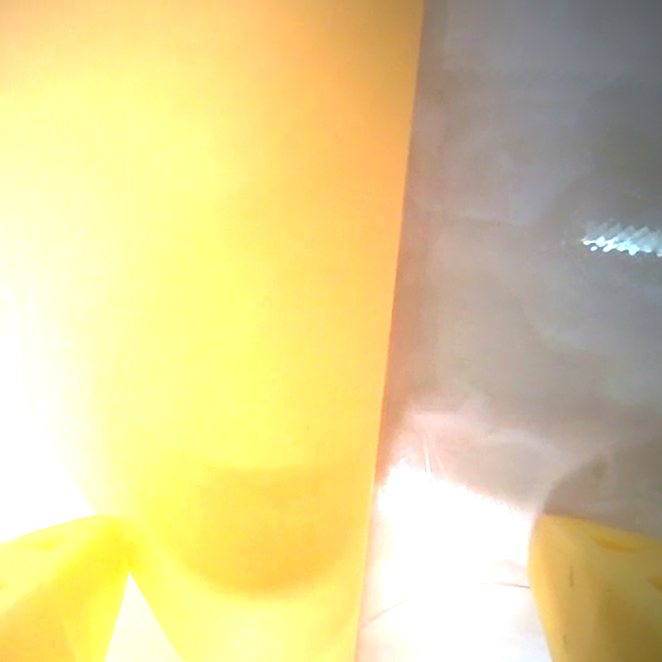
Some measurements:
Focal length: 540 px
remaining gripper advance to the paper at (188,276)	17 millimeters
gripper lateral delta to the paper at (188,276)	23 millimeters left
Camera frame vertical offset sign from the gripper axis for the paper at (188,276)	up
